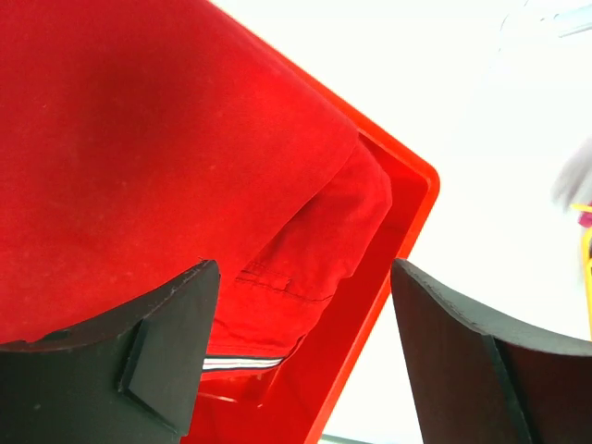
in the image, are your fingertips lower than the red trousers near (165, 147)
yes
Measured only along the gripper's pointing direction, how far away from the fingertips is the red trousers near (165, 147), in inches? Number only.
2.7
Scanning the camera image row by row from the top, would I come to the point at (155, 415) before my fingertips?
no
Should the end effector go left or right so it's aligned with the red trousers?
left
